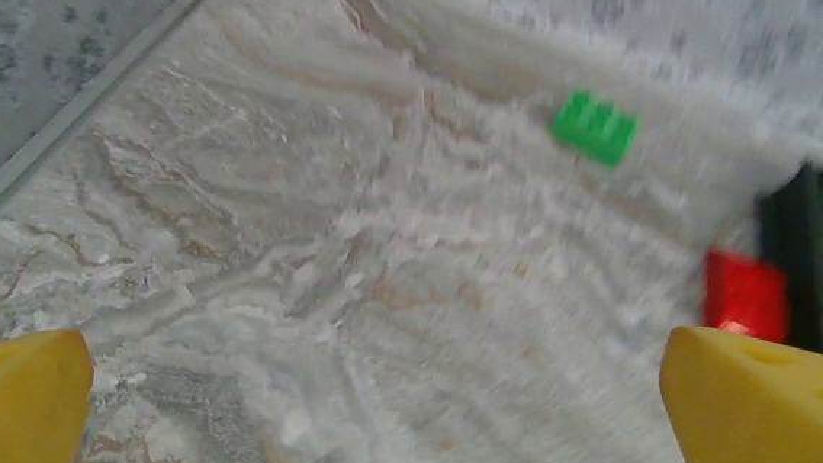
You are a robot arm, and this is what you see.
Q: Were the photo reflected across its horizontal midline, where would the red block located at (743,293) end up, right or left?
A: Right.
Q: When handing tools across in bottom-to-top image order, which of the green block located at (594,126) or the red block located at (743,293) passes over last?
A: The green block.
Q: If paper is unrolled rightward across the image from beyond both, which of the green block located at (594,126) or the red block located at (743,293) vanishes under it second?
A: The red block.
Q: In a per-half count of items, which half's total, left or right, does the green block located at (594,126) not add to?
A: Left.
